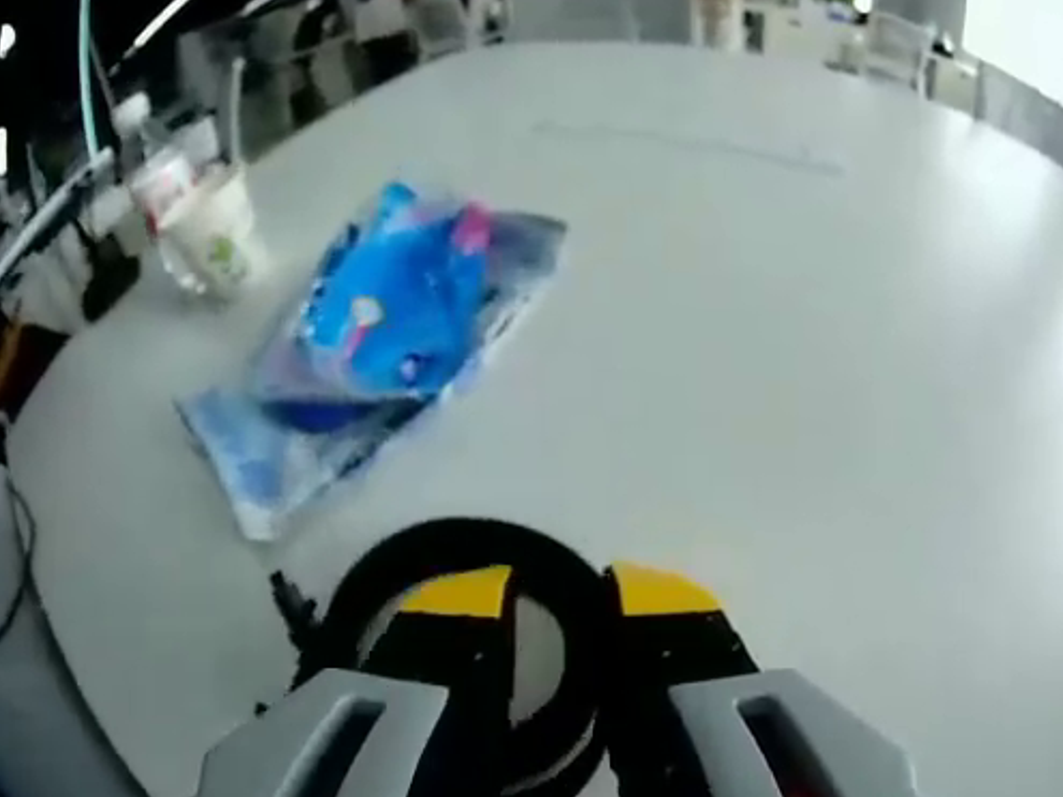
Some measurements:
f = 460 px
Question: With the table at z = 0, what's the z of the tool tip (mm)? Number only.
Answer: 21

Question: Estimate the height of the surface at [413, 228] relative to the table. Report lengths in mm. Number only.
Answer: 30

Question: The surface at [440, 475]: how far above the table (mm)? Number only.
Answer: 0

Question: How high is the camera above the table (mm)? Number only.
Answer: 154

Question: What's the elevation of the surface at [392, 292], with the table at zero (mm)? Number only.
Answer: 24

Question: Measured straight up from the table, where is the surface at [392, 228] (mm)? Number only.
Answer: 37

